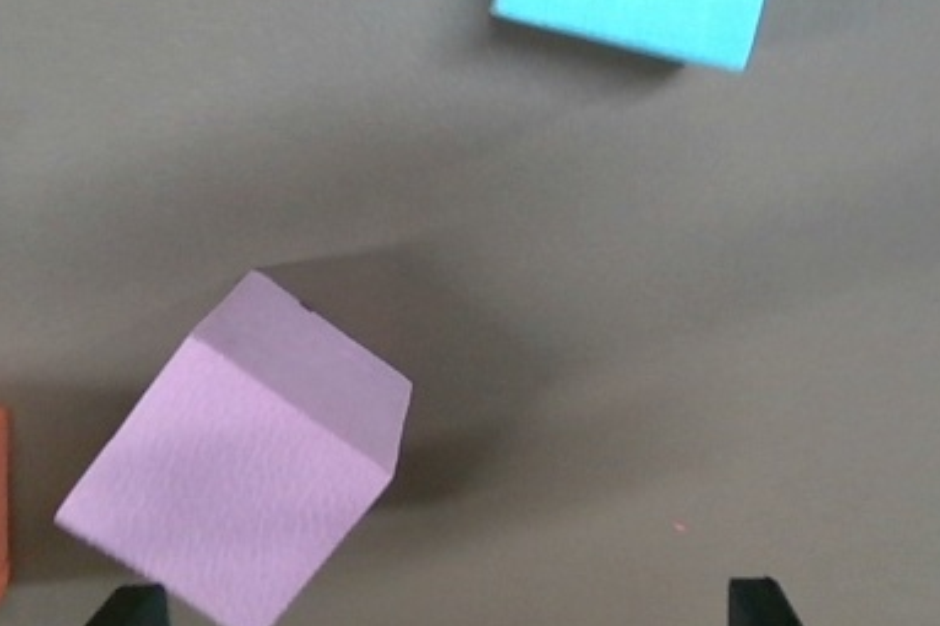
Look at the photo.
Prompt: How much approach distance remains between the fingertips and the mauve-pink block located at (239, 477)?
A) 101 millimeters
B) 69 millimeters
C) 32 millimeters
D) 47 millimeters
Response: B)

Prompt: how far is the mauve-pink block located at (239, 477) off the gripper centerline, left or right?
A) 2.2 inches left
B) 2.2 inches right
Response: A)

